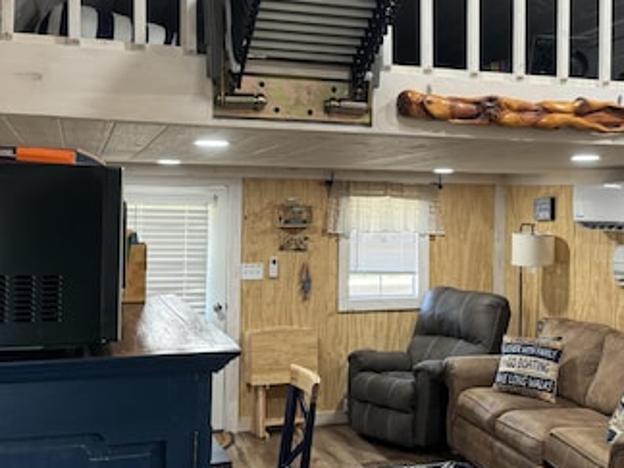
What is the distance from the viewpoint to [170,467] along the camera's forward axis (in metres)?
1.54

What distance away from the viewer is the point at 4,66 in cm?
264

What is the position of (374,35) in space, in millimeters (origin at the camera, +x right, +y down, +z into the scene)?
(204, -645, 2734)

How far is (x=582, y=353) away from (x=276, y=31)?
3.46 m

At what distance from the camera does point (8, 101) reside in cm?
266

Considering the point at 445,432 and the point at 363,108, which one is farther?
the point at 445,432

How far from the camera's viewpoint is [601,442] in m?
4.15

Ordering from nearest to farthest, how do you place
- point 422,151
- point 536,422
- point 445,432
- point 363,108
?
point 363,108 < point 422,151 < point 536,422 < point 445,432

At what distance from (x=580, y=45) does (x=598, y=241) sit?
1458 mm

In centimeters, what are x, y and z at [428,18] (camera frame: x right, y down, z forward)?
(43, -80, 310)

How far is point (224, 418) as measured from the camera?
20.8ft

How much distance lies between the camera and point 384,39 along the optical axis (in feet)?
9.20

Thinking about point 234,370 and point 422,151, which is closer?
point 422,151

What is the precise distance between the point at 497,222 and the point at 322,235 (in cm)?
151

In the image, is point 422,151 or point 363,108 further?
point 422,151

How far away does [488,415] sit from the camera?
505cm

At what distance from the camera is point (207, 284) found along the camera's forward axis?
6445 millimetres

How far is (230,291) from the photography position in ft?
20.9

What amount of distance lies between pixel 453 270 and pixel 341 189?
3.91 ft

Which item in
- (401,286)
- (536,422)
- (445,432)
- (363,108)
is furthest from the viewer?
(401,286)

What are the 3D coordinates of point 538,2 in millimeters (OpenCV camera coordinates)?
(1416, -1450, 5158)

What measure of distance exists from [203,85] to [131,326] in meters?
1.18

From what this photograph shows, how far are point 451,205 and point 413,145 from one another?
3.38 meters
